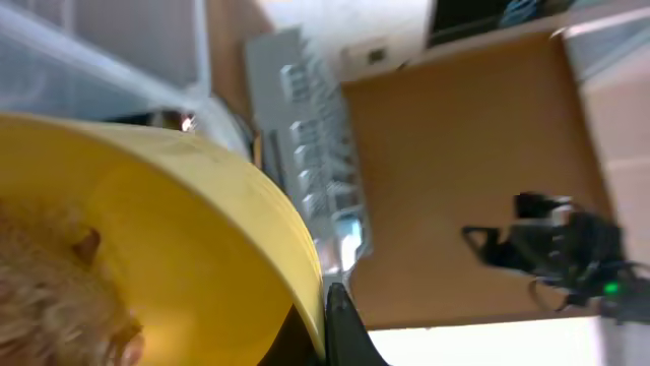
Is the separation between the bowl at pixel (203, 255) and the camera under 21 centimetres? Yep
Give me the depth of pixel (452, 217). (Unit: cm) Roughly 100.2 centimetres.
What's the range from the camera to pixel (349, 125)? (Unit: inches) I'd say 42.7 inches.
